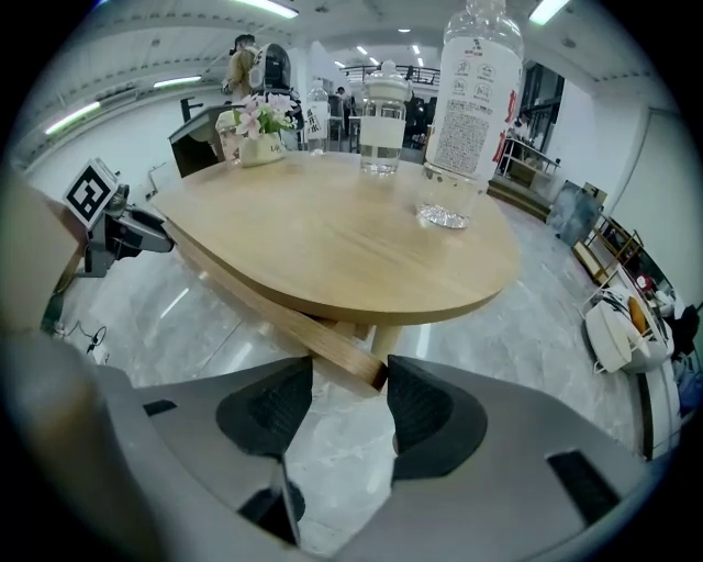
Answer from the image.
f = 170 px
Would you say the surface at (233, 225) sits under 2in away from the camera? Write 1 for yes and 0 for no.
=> 0
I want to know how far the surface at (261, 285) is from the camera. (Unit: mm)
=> 89mm.
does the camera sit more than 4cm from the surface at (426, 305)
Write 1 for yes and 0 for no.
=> 1
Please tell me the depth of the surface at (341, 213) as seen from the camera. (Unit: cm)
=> 14.8cm.
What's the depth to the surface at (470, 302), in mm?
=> 83mm.
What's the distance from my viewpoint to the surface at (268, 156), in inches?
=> 13.3in.
